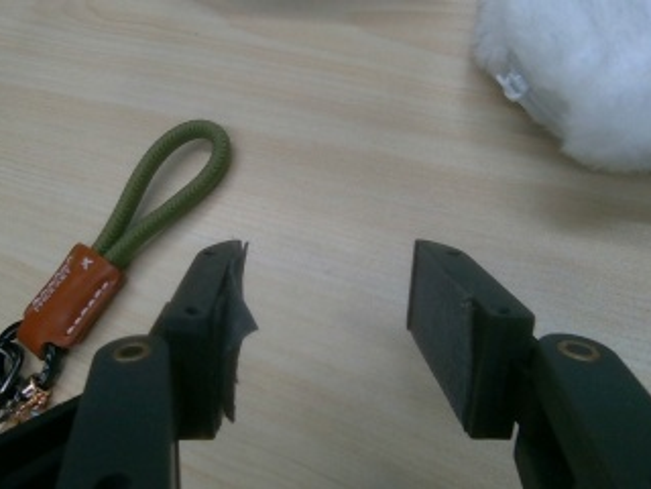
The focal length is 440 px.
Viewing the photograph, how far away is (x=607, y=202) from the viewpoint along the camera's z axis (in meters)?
0.141

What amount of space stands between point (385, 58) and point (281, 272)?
0.313 feet

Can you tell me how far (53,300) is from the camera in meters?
0.142

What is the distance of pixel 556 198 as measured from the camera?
0.144m

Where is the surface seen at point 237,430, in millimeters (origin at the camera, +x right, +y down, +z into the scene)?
(-27, 56, 131)

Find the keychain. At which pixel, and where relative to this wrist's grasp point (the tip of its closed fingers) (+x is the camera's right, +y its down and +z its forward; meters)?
(163, 204), offset (-0.058, -0.021, 0.044)

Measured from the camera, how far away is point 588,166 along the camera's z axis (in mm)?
146

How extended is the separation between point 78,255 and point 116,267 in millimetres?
15

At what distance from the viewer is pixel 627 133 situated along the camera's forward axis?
121 millimetres

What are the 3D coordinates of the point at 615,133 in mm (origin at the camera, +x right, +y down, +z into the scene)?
(75, -29, 122)

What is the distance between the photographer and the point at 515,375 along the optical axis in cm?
7.3

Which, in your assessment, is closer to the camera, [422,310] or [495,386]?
[495,386]

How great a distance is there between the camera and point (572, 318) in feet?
0.427

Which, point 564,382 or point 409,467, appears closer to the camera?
point 564,382

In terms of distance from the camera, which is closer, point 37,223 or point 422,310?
point 422,310

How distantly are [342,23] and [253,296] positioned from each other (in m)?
0.122

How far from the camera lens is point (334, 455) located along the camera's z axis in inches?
4.93
